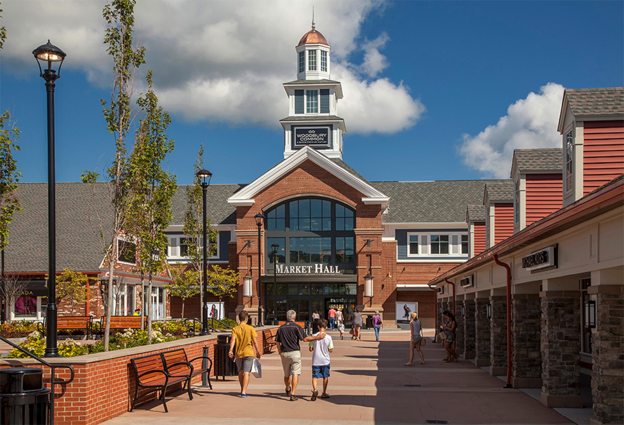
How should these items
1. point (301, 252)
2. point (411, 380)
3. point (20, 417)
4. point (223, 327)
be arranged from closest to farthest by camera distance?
point (20, 417), point (411, 380), point (223, 327), point (301, 252)

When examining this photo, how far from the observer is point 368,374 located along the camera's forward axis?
18.0m

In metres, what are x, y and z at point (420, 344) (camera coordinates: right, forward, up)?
(3.44, 20.53, -4.18)

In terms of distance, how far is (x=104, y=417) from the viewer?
10.4 metres

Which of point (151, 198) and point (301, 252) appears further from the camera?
point (301, 252)

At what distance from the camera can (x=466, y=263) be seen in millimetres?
20312

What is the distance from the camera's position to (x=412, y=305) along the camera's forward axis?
47219 millimetres

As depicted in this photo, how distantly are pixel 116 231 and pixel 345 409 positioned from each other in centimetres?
735

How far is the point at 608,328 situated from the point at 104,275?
30405mm

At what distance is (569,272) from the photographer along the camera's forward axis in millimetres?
10469

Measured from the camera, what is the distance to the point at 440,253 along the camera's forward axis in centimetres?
4816

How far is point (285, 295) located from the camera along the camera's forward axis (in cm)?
4688

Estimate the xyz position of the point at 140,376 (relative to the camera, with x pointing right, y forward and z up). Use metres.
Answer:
(-3.08, 11.66, -2.96)

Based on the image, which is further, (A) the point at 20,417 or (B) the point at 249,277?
(B) the point at 249,277

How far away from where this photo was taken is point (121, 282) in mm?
36812

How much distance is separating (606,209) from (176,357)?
9.00 metres

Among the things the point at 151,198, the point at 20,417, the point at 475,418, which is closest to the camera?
the point at 20,417

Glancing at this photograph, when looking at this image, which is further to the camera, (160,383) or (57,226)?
(57,226)

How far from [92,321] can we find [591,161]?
79.9 ft

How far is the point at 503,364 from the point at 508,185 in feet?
30.2

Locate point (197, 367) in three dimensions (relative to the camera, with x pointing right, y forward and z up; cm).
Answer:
(-278, 1569, -375)

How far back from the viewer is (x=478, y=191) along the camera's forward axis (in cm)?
5262

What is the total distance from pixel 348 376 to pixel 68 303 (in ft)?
74.7
